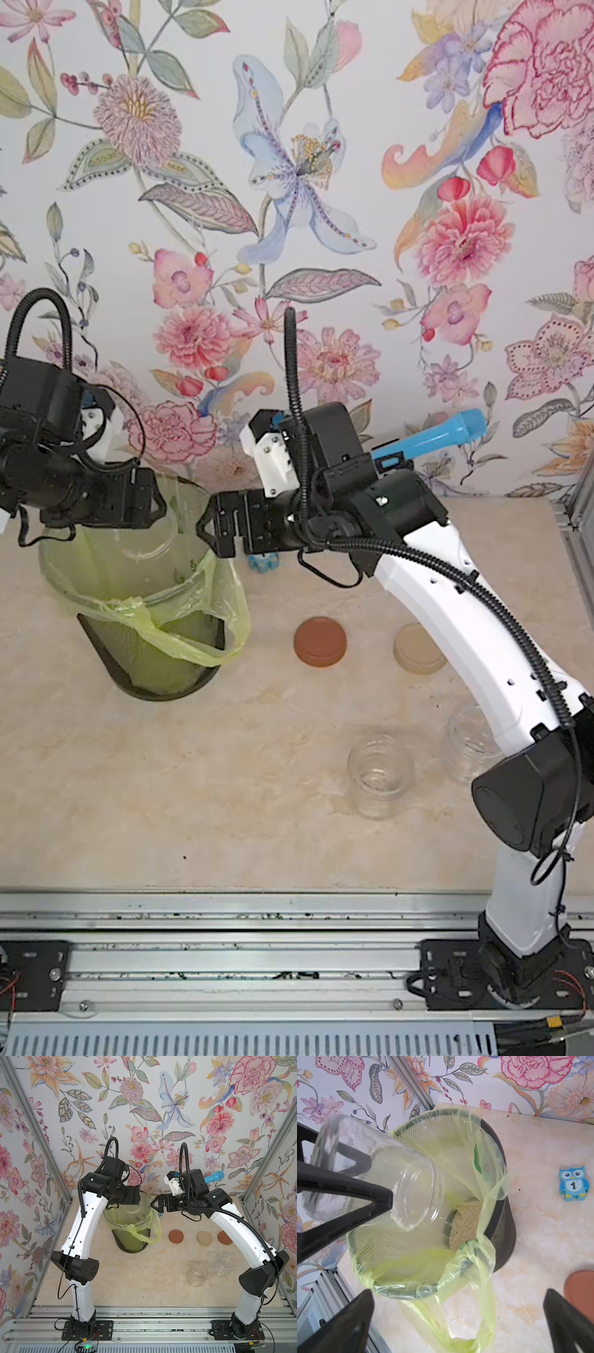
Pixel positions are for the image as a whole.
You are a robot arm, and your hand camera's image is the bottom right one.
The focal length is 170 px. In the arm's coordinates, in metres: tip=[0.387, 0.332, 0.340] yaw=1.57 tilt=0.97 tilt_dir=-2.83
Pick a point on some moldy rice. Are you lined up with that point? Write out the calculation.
Moldy rice: pixel (464, 1227)
Spot straight below the gripper: (520, 1294)
Offset right in the image ≈ -0.109 m
Offset up in the image ≈ 0.138 m
Image right, in the arm's axes = (cos(yaw), sin(yaw)) = (cos(1.57), sin(1.57)) = (0.001, 1.000)
Image up, in the arm's axes = (-sin(yaw), cos(yaw)) = (-1.000, 0.001)
Move = offset right × image right + offset up × image up = -0.109 × (0.001, 1.000) + 0.138 × (-1.000, 0.001) = (-0.138, -0.109) m
Target = tip + move = (0.387, 0.332) + (-0.138, -0.109) = (0.249, 0.223) m
Length of the move = √((-0.138)² + (-0.109)²) = 0.176 m
Lined up (within 0.02 m)? 0.176 ≥ 0.02, so no
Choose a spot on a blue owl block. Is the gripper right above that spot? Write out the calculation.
Blue owl block: pixel (574, 1183)
Spot straight below the gripper: (520, 1294)
Offset right in the image ≈ 0.141 m
Offset up in the image ≈ 0.201 m
Image right, in the arm's axes = (cos(yaw), sin(yaw)) = (cos(1.57), sin(1.57)) = (0.001, 1.000)
Image up, in the arm's axes = (-sin(yaw), cos(yaw)) = (-1.000, 0.001)
Move = offset right × image right + offset up × image up = 0.141 × (0.001, 1.000) + 0.201 × (-1.000, 0.001) = (-0.201, 0.141) m
Target = tip + move = (0.387, 0.332) + (-0.201, 0.141) = (0.186, 0.473) m
Length of the move = √((-0.201)² + 0.141²) = 0.246 m
Lined up (within 0.02 m)? 0.246 ≥ 0.02, so no
